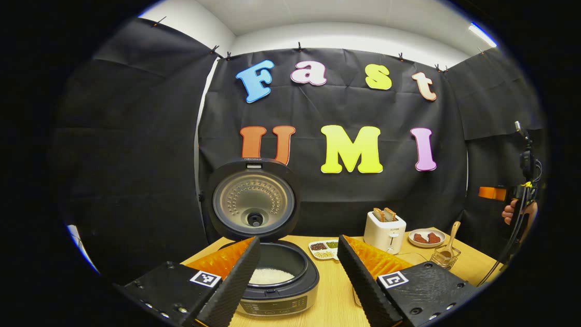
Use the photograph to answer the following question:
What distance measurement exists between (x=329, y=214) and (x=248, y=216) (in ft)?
1.67

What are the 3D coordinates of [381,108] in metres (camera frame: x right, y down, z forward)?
(0.498, -0.353, 0.771)

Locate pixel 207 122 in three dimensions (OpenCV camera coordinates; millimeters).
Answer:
(-509, -284, 898)

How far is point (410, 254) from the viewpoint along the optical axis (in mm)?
388

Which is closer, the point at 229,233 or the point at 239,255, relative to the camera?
the point at 239,255

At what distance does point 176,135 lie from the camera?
73.0cm

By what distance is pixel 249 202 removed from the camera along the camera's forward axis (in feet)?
1.21

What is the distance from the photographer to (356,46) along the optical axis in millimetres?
839

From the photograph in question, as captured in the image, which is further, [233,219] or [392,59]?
[392,59]

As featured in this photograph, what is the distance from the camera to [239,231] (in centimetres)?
36.5

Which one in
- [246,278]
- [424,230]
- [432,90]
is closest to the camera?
[246,278]

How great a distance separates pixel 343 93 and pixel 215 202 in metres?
0.86

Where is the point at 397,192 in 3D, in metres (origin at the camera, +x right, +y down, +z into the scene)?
(0.552, 0.171, 0.721)

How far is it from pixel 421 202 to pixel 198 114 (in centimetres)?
139.6

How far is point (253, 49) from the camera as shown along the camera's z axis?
94.6cm

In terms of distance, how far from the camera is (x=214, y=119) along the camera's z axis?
0.90m

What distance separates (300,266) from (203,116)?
1.02m

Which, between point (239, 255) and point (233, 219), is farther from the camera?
point (233, 219)

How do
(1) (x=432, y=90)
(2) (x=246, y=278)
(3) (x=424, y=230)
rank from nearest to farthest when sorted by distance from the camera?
(2) (x=246, y=278), (3) (x=424, y=230), (1) (x=432, y=90)

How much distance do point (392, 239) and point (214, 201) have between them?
543 millimetres

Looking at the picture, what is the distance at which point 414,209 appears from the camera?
2.223 feet

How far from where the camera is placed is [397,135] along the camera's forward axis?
29.54 inches

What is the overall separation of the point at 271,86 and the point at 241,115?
26.3 centimetres
